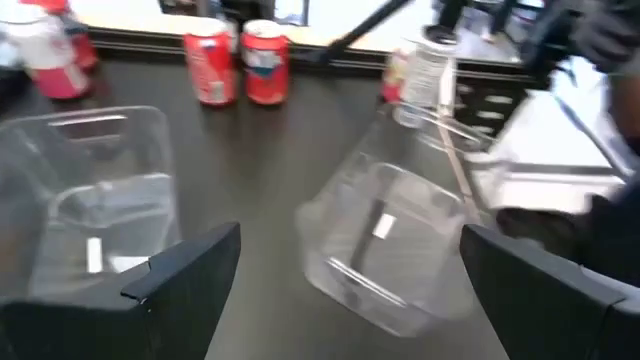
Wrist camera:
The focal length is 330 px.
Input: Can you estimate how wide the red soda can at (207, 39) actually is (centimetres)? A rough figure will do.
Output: 7
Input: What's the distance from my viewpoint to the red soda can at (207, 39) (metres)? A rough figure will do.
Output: 0.47
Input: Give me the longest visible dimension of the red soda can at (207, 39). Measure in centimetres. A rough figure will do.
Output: 13
